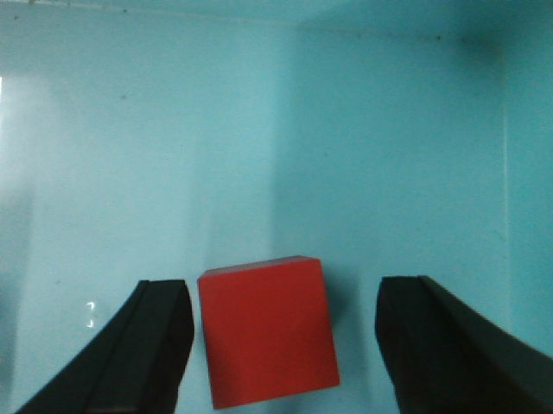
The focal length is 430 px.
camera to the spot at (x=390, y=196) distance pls 16.2 cm, roughly.
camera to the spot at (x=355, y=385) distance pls 15.4 cm, roughly.
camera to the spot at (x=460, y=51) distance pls 17.0 cm, roughly.
